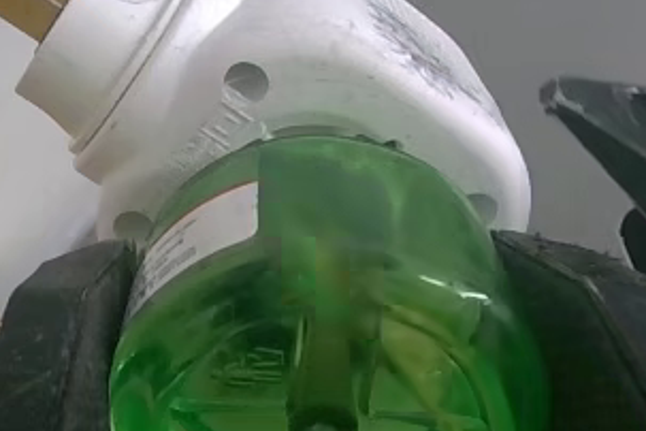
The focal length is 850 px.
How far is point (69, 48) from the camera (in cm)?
10.2
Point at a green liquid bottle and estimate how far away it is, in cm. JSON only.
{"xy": [329, 382], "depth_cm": 7.8}
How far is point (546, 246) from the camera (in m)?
0.089
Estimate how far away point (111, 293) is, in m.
0.087
